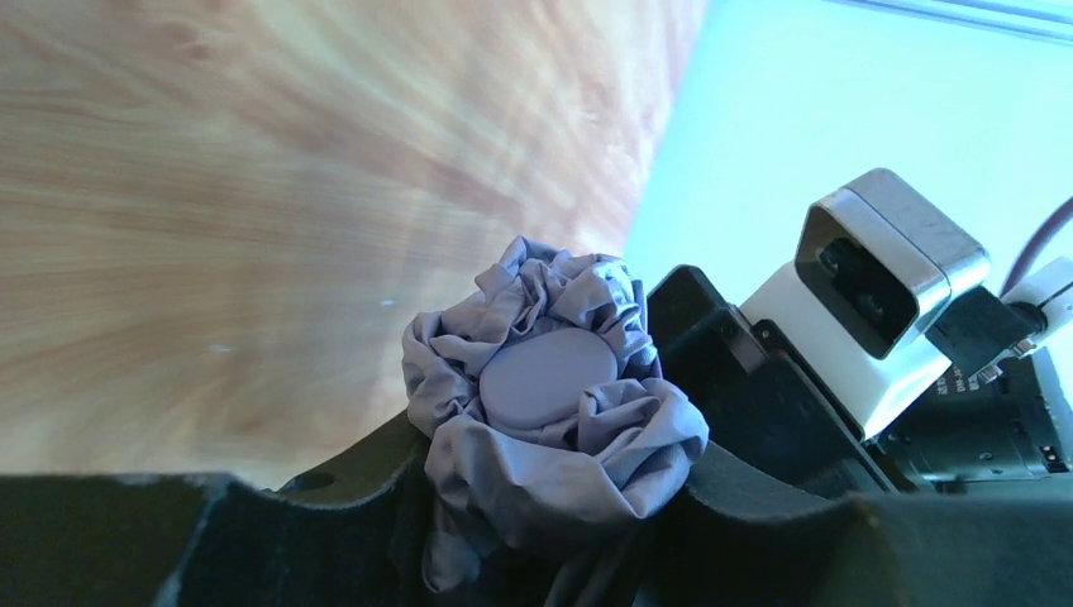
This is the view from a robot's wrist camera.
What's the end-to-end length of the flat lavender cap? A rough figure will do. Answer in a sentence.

My estimate is 25 mm.

